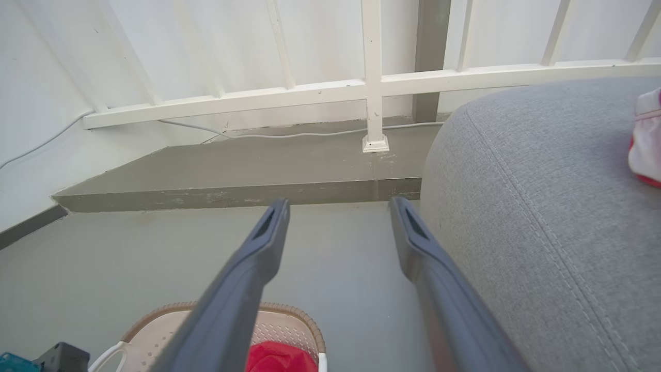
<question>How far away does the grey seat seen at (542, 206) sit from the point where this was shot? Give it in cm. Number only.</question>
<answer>18.1</answer>
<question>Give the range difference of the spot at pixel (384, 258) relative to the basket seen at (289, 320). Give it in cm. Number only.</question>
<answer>18.4</answer>
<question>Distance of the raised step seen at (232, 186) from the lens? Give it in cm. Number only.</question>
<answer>65.9</answer>
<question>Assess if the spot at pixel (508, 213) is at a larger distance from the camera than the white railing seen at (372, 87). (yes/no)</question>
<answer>No.</answer>
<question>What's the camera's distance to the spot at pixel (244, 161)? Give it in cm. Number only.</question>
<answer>74.2</answer>
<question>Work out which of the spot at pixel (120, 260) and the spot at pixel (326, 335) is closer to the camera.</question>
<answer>spot at pixel (326, 335)</answer>
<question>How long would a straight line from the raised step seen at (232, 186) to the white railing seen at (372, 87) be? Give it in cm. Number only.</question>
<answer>42.7</answer>
